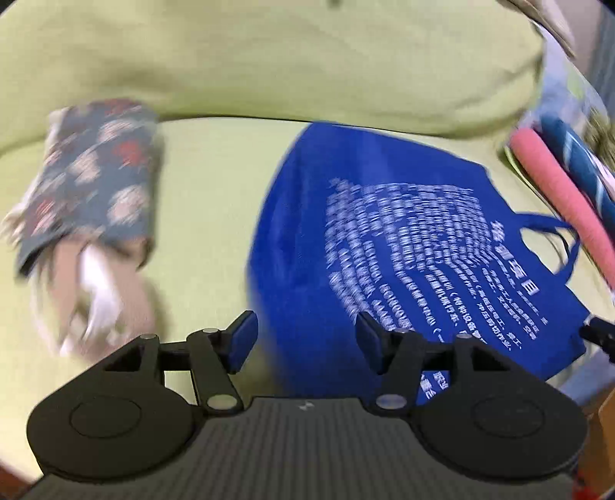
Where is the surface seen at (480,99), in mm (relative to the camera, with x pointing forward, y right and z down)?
(472, 360, -315)

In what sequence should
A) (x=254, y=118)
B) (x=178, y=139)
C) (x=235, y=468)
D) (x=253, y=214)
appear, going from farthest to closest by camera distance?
(x=254, y=118), (x=178, y=139), (x=253, y=214), (x=235, y=468)

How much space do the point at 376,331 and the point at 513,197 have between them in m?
0.490

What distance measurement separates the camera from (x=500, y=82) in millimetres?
439

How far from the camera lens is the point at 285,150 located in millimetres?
374

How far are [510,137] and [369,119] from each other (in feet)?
1.210

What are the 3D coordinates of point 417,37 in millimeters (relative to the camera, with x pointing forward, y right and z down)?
(370, 183, -360)

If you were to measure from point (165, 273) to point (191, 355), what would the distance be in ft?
0.513

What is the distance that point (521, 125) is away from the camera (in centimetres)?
49.6

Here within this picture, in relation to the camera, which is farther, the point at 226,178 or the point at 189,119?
the point at 189,119

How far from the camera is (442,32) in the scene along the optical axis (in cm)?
36.3

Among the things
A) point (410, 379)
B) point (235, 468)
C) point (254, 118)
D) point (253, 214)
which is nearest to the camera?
point (235, 468)

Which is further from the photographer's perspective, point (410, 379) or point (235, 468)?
point (410, 379)

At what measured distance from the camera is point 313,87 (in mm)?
417

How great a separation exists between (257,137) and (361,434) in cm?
40.4

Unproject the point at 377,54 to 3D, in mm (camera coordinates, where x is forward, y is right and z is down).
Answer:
(387, 111, -318)

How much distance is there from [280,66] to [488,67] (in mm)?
420

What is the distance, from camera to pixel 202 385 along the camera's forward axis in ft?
0.216

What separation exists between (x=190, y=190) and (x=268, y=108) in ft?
0.739

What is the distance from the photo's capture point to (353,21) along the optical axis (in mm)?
341

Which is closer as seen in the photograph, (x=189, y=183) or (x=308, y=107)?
(x=189, y=183)

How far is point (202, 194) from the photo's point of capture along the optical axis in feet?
0.943

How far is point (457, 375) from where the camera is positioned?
0.066 meters
